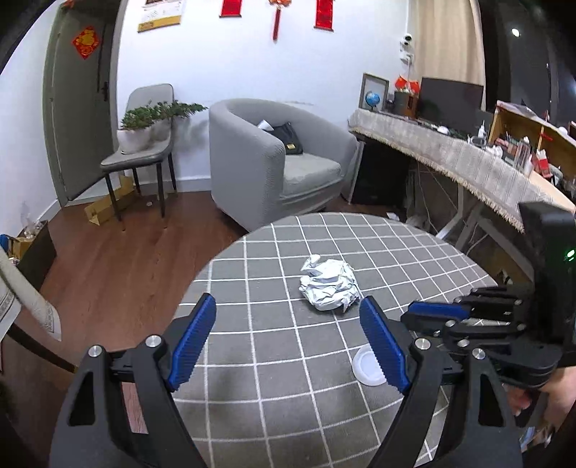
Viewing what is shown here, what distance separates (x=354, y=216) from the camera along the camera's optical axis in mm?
370

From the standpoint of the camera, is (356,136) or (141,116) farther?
(356,136)

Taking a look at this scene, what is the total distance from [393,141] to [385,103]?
603 millimetres

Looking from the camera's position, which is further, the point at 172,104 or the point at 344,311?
the point at 172,104

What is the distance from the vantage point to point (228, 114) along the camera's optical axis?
84.0 cm

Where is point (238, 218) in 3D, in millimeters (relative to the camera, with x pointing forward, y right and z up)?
(1036, -229, 96)

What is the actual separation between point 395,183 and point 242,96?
129.7 centimetres

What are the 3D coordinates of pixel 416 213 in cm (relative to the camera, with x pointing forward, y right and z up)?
(145.6, 98.4, 19.0)

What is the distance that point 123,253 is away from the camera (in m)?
0.93

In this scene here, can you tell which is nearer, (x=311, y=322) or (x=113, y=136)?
(x=311, y=322)

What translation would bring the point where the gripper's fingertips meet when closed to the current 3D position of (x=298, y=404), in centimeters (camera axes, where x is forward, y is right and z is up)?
(0.3, 1.0, -9.1)

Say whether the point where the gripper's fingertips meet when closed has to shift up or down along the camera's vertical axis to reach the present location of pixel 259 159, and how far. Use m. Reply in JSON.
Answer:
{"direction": "up", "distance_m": 0.322}

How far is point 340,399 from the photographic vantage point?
138 mm

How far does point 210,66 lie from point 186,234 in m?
1.09

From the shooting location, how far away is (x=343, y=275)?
0.21 meters

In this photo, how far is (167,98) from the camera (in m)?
1.03

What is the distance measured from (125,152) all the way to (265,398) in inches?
53.13

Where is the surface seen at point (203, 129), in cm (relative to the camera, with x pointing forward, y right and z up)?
(129.2, -55.7, 73.3)

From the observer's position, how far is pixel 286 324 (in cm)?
19.4

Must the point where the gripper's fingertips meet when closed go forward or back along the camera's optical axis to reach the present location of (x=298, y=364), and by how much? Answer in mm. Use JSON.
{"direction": "forward", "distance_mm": 32}

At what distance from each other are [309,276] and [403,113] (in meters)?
1.68

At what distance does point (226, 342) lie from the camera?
172mm

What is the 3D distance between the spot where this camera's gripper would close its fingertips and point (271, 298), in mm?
92

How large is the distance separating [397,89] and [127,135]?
1.90 metres

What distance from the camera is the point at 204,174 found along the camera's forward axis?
1.49m

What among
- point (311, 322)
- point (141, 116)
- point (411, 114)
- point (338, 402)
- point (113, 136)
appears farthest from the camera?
point (411, 114)

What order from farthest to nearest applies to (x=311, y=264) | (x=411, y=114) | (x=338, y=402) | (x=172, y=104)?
(x=411, y=114), (x=172, y=104), (x=311, y=264), (x=338, y=402)
